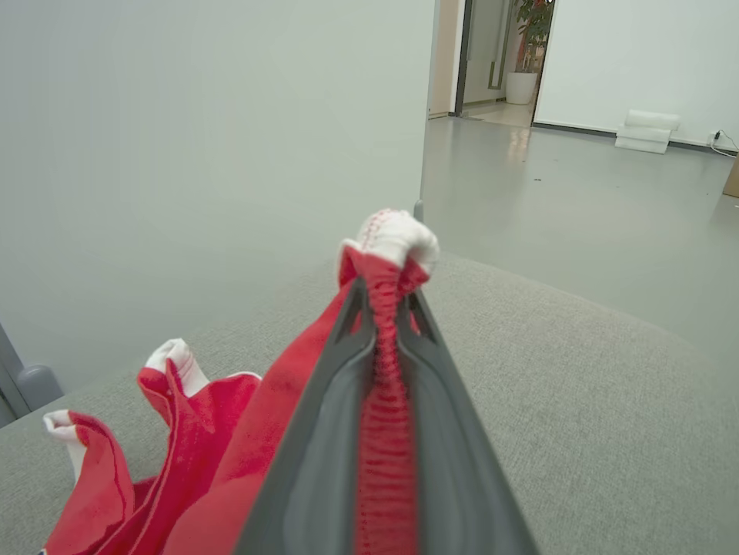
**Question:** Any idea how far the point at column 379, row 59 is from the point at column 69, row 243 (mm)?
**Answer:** approximately 706 mm

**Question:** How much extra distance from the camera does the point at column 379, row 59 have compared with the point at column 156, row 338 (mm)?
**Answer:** approximately 170 mm

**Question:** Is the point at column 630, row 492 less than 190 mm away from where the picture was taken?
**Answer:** no

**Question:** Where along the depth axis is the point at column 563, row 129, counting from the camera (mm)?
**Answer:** approximately 3318 mm

